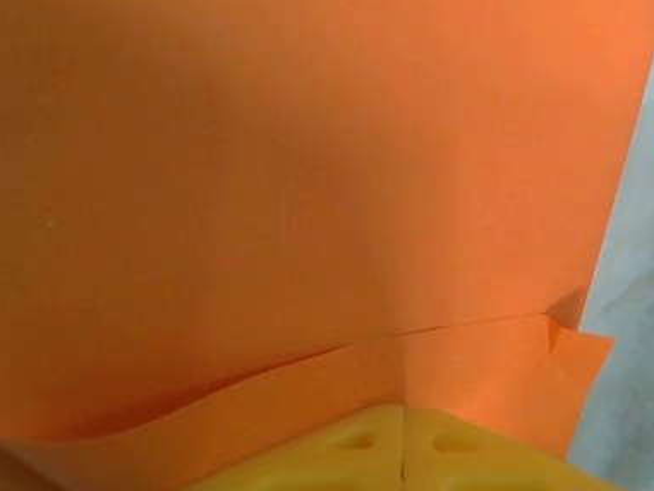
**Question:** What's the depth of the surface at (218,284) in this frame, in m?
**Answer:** Depth: 0.070m.

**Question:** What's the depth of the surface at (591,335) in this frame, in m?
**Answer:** Depth: 0.123m.

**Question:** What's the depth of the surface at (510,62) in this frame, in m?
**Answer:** Depth: 0.084m.

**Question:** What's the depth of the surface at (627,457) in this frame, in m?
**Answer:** Depth: 0.159m.

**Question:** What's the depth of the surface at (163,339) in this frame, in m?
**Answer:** Depth: 0.069m.

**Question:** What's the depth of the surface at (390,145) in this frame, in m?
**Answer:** Depth: 0.077m.

